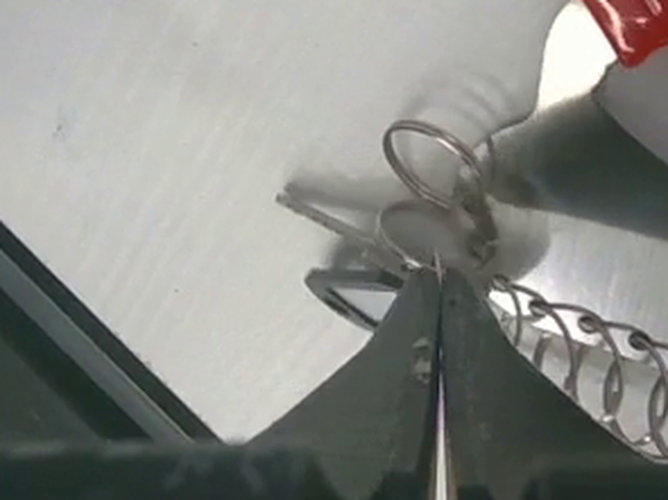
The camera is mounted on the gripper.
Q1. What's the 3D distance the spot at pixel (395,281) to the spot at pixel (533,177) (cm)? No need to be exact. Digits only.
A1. 4

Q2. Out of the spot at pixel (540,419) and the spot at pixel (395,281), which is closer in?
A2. spot at pixel (540,419)

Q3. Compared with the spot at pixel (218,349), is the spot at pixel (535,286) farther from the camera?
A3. Nope.

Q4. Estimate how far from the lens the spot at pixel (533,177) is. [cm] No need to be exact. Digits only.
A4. 16

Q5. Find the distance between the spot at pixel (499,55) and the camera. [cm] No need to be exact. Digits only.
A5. 15

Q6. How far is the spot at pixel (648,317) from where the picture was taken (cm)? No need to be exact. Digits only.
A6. 16

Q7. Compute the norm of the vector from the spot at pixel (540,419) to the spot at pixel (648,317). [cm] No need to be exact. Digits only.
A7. 9

